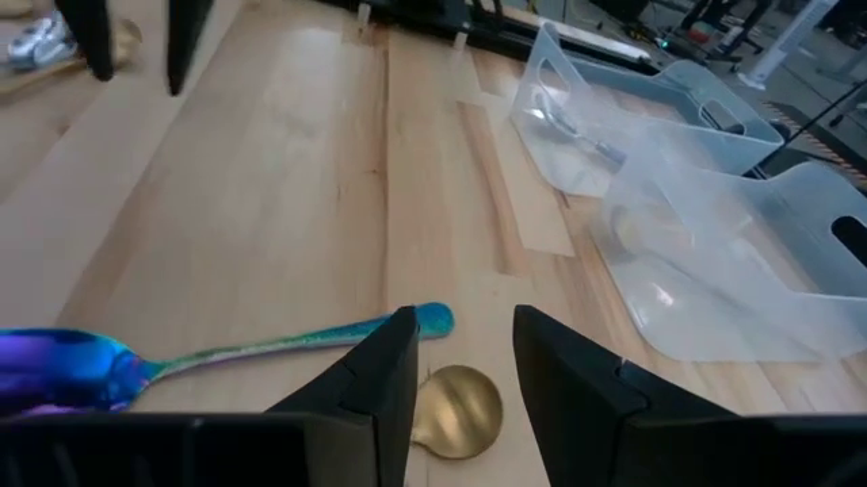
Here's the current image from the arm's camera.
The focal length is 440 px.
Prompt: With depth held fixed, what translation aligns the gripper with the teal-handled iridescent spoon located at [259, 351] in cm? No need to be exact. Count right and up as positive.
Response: [-9, -6]

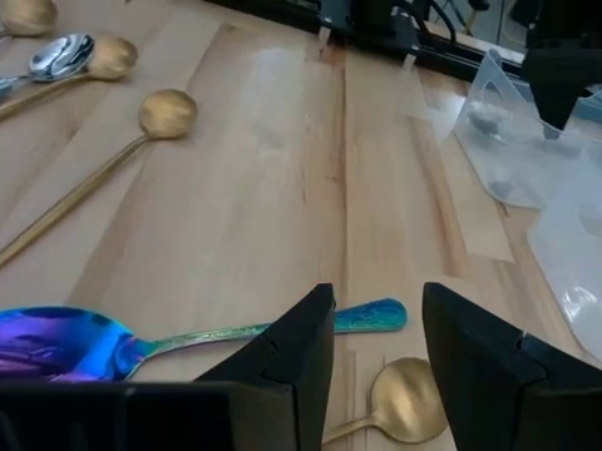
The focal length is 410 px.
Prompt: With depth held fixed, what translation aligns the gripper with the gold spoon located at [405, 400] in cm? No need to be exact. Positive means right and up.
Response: [2, -9]

